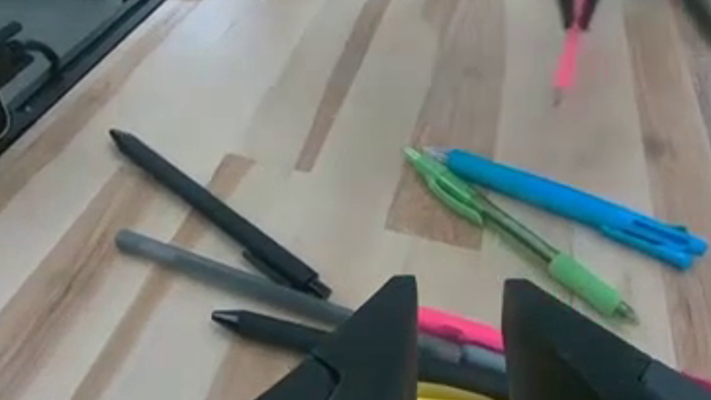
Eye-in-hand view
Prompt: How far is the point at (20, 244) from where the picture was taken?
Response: ~10.8 inches

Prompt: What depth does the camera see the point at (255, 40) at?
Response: ~16.1 inches

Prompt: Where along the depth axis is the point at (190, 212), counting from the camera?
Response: ~11.6 inches

